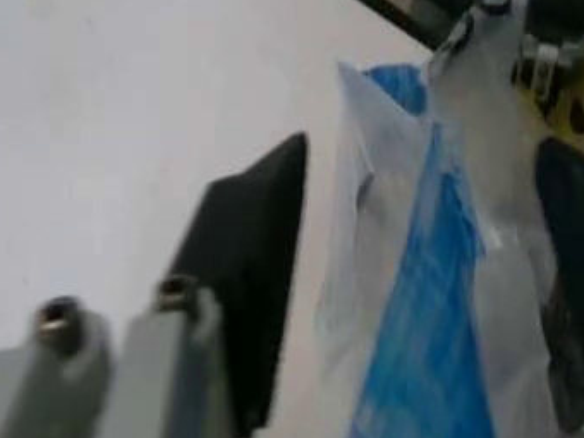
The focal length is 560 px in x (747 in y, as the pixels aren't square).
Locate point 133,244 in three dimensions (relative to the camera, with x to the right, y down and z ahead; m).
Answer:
(-0.141, 0.017, 0.534)

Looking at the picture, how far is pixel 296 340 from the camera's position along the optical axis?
0.56m

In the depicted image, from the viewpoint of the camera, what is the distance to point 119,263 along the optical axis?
526 mm

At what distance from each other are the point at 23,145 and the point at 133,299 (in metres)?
0.14

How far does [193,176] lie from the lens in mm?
568

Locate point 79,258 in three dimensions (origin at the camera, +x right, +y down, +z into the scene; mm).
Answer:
(-181, 25, 517)

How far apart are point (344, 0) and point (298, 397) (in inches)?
14.61

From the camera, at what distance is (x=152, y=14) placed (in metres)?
0.60

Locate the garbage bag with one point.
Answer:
(423,342)

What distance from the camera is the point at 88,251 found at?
521mm

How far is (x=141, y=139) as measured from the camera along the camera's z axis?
560 mm

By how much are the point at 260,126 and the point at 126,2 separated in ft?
0.54

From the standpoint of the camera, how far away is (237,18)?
24.79 inches

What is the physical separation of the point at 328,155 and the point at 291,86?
72 mm

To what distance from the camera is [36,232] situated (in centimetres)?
51.1
